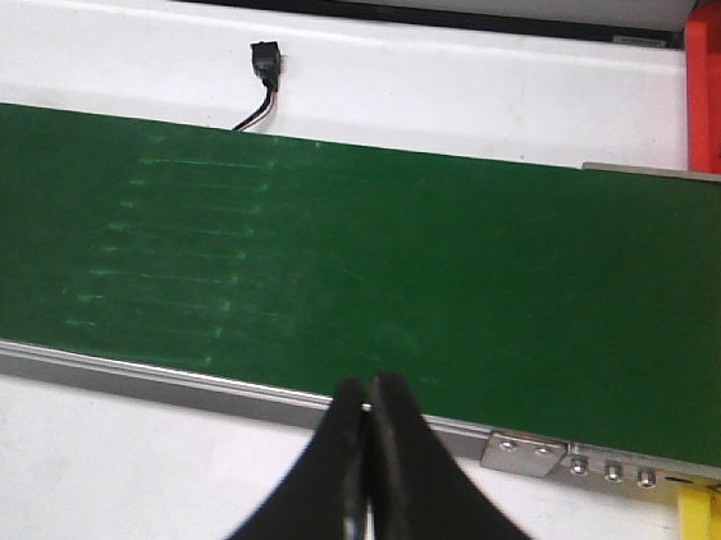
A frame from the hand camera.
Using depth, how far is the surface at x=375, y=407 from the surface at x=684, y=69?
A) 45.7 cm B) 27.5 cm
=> A
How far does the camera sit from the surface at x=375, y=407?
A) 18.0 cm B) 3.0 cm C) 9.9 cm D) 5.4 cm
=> C
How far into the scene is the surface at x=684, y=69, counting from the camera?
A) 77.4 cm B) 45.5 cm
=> B
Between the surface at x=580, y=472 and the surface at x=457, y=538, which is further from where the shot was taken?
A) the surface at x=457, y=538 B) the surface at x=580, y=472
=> B
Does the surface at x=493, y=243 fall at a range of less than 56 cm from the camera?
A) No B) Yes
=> B
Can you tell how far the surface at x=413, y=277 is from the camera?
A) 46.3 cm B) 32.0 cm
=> B
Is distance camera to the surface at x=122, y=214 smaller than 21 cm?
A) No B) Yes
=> A
